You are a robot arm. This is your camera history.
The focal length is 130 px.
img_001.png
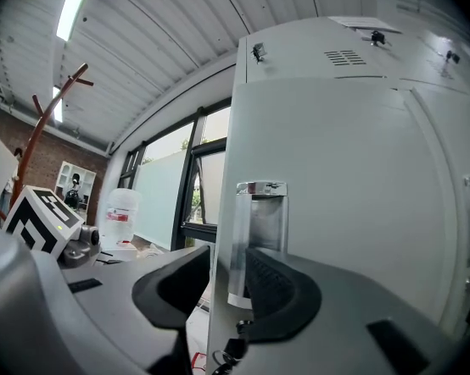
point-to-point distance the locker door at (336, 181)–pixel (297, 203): 0.05 meters
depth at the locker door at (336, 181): 0.11 meters
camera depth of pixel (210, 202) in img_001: 1.24 meters
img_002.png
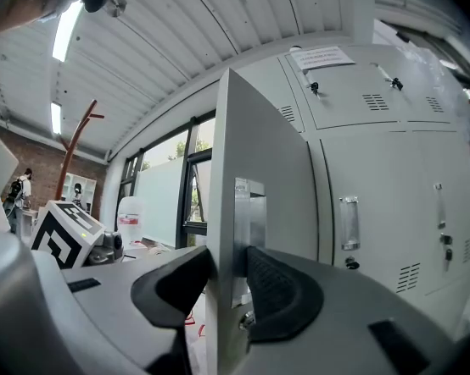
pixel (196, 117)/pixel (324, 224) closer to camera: pixel (324, 224)
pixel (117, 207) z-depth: 2.51 meters
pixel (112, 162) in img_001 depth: 2.42 meters
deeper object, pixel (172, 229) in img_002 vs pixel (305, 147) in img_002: pixel (172, 229) in img_002
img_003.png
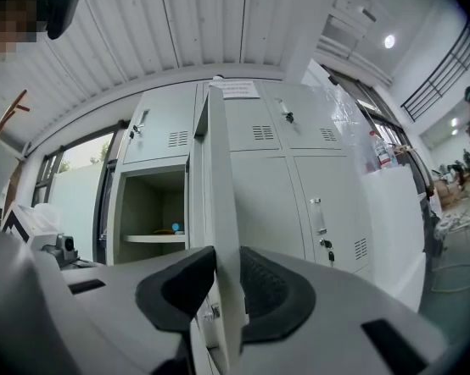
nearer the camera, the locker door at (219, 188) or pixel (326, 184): the locker door at (219, 188)
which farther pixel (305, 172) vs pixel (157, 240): pixel (305, 172)
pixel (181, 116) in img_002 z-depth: 1.66 meters
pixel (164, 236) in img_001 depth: 1.34 meters
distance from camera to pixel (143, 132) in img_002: 1.92 meters
